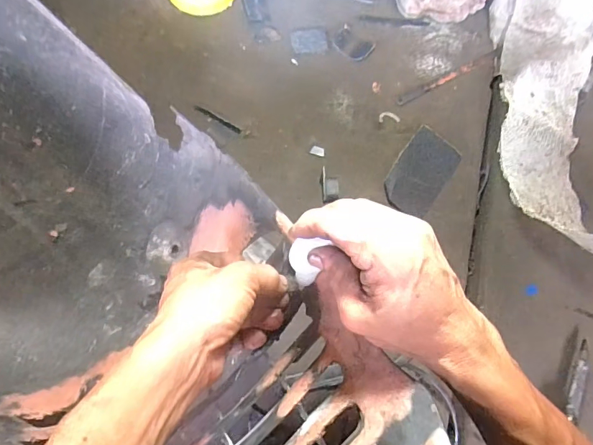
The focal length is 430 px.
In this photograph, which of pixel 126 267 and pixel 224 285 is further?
pixel 126 267

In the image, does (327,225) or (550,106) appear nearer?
(327,225)

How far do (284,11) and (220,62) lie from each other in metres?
0.12

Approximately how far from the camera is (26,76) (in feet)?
1.80

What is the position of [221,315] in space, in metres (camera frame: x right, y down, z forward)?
(-0.047, 0.058, 0.269)

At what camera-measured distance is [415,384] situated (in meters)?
0.26

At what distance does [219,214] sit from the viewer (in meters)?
0.42

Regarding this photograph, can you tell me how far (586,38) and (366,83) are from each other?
312mm

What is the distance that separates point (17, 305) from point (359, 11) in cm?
58.9

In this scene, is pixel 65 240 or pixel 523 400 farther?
pixel 65 240

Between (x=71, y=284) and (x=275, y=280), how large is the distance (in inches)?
11.57

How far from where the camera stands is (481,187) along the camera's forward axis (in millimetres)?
572

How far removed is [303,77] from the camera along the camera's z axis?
1.965ft

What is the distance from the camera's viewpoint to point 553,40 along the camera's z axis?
60.5 cm

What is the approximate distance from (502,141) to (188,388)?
474 millimetres

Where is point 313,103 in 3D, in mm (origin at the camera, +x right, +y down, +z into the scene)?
(23, -164, 590)

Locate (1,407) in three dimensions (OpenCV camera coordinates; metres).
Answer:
(-0.253, 0.159, 0.370)

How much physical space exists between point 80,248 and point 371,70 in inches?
17.59

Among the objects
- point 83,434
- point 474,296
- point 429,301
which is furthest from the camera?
point 474,296

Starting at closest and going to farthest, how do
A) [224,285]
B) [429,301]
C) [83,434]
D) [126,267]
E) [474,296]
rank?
[83,434]
[429,301]
[224,285]
[126,267]
[474,296]

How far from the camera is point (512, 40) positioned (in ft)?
2.03

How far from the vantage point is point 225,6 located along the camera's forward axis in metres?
0.62

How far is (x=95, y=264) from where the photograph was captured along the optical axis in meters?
0.50
